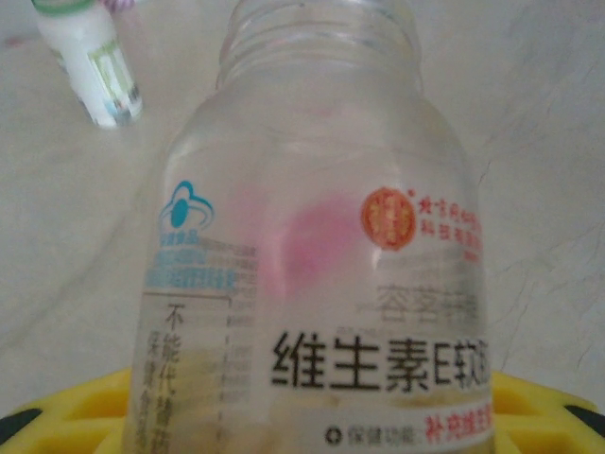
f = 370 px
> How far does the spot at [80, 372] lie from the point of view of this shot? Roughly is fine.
I'd estimate 8in.
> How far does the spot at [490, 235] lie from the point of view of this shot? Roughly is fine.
I'd estimate 10in.
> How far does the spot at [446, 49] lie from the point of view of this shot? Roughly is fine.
I'd estimate 16in.
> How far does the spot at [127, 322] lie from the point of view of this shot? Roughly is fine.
I'd estimate 8in.
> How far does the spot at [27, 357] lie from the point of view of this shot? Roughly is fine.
I'd estimate 8in.
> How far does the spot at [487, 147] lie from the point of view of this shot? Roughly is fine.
I'd estimate 12in.
